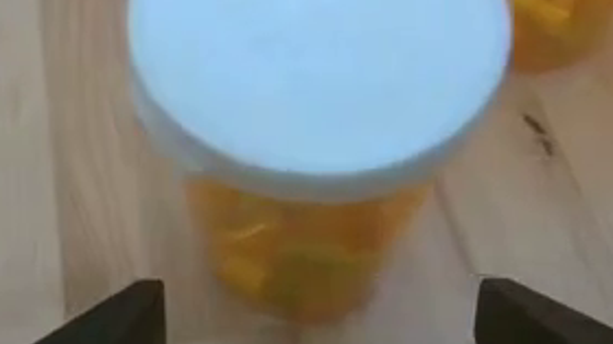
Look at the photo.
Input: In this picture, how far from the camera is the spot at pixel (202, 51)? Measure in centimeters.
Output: about 7.9cm
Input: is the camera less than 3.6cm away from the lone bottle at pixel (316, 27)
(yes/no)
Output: no
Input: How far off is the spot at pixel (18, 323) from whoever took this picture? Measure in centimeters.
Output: about 13.1cm
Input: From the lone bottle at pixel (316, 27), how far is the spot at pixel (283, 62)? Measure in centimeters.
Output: about 0.6cm
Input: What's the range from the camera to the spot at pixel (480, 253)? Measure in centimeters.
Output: about 14.1cm
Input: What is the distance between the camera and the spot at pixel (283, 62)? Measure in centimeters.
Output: about 7.9cm
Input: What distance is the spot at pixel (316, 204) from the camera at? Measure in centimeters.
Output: about 7.6cm
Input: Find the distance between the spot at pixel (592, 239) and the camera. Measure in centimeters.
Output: about 14.4cm
